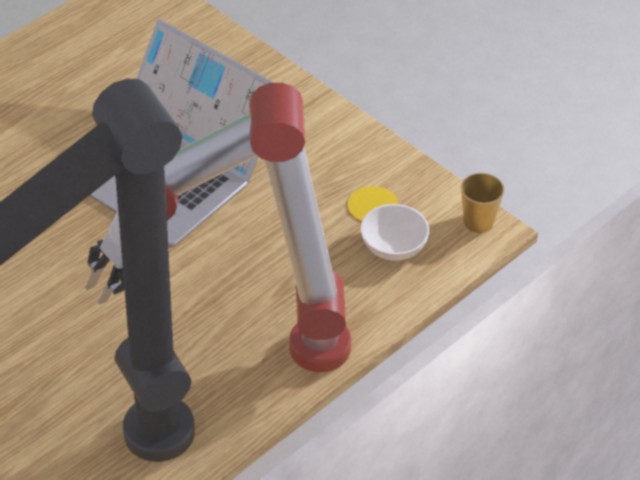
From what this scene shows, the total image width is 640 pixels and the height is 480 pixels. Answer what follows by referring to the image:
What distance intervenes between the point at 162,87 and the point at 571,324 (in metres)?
1.16

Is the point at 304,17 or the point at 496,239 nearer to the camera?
the point at 496,239

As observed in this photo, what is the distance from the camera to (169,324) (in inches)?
103.44

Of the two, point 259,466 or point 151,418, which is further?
point 259,466

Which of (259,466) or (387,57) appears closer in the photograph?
(259,466)

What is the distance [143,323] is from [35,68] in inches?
42.61

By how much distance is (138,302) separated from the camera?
255.8cm

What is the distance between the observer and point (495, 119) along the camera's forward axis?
454.5cm

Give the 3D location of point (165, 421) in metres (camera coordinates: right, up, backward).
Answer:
(-0.259, -0.305, -2.784)

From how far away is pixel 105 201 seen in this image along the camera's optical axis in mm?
3221

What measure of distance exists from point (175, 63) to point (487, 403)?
1177mm

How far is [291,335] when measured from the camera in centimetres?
296.8

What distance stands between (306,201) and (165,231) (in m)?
0.29

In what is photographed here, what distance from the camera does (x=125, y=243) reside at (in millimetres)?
2475

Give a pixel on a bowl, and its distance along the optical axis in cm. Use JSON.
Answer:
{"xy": [394, 231], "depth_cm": 318.2}

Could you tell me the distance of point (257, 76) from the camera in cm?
322.5

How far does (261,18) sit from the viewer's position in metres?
4.83

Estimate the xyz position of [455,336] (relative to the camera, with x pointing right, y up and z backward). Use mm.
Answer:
(185, -132, -2262)
